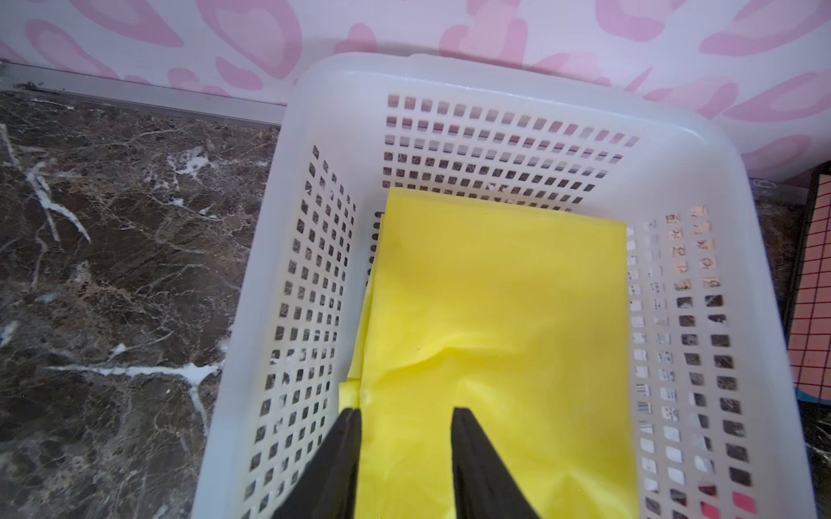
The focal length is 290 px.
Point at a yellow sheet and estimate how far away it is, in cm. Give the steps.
Pixel: (497, 330)
Edge pixels: (355, 354), (628, 354)
Size in pixels = 628 − 355 = 273 px
True size ≈ 17.4 cm
Distance from the camera = focal length × true size ÷ size in pixels = 290 × 17.4 ÷ 273 = 18.5 cm
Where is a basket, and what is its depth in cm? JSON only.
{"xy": [428, 123], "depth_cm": 18.2}
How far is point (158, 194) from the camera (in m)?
0.237
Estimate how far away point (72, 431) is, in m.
0.194
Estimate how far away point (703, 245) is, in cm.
16.5
